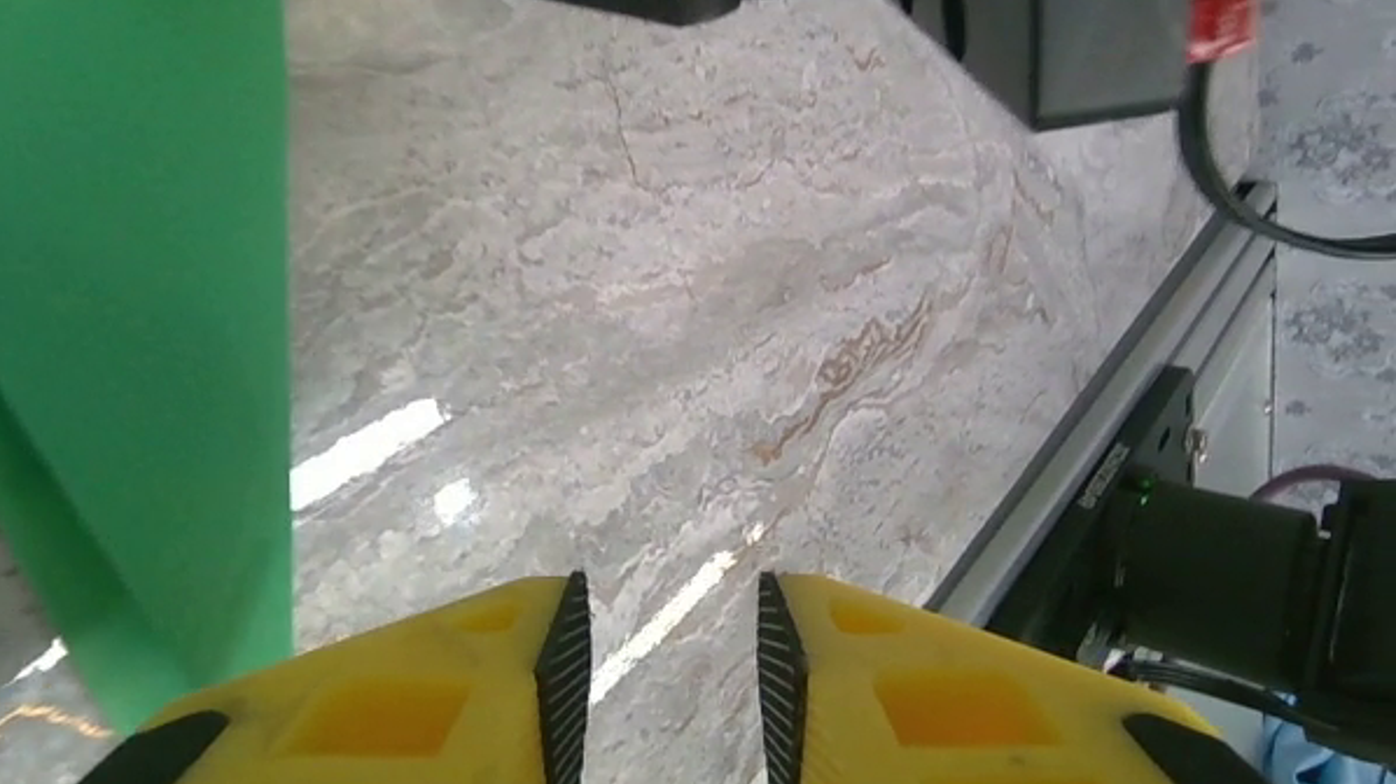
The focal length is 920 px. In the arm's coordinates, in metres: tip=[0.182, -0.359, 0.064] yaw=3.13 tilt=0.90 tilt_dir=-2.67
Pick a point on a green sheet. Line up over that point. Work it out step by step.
Green sheet: pixel (115, 234)
Spot straight below the gripper: (398, 510)
Gap right in the image ≈ -0.034 m
Gap up in the image ≈ 0.040 m
Image right, in the arm's axes = (cos(yaw), sin(yaw)) = (cos(3.13), sin(3.13)) = (-1.000, 0.012)
Image up, in the arm's axes = (-sin(yaw), cos(yaw)) = (-0.012, -1.000)
Move = gap right × image right + gap up × image up = -0.034 × (-1.000, 0.012) + 0.040 × (-0.012, -1.000) = (0.034, -0.040) m
Target = tip + move = (0.182, -0.359) + (0.034, -0.040) = (0.216, -0.399) m
Distance to move = √(0.034² + (-0.040)²) = 0.052 m
Lined up before moving (within 0.02 m)? 0.052 ≥ 0.02, so no
